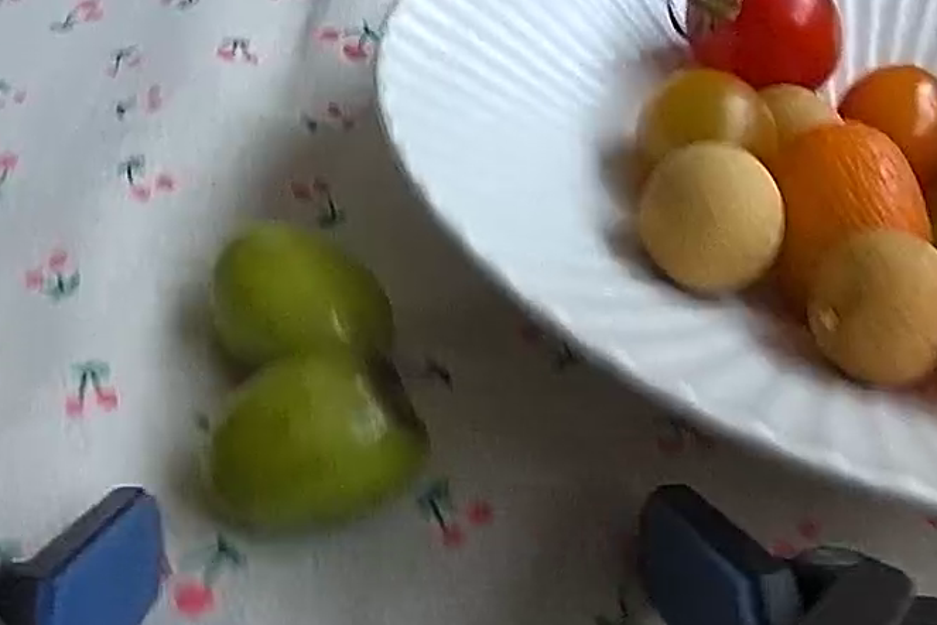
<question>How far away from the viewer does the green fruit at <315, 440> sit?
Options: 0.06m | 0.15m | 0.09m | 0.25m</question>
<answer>0.15m</answer>
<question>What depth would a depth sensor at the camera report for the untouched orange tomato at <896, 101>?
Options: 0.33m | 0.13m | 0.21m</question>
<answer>0.21m</answer>
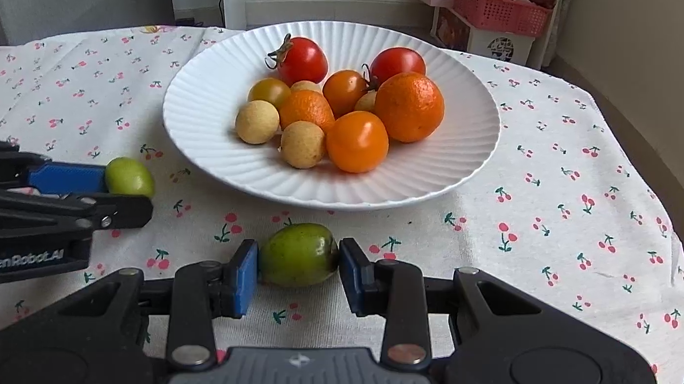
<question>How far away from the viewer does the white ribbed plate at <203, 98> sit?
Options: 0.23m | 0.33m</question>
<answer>0.23m</answer>
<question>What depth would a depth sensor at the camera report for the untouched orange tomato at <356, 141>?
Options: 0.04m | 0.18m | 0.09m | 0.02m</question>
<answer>0.18m</answer>
